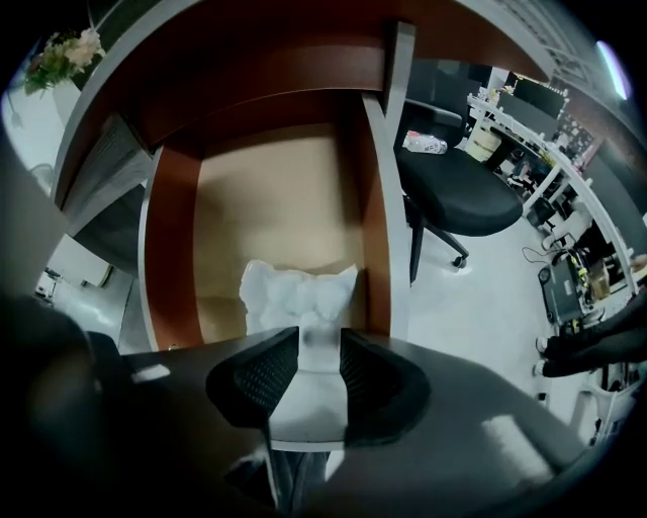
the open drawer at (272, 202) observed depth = 13 centimetres
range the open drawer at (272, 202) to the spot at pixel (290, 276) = 7 centimetres
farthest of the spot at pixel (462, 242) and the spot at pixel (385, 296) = The spot at pixel (462, 242)
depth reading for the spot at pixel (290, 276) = 11 centimetres
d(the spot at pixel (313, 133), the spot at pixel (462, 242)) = 94 centimetres
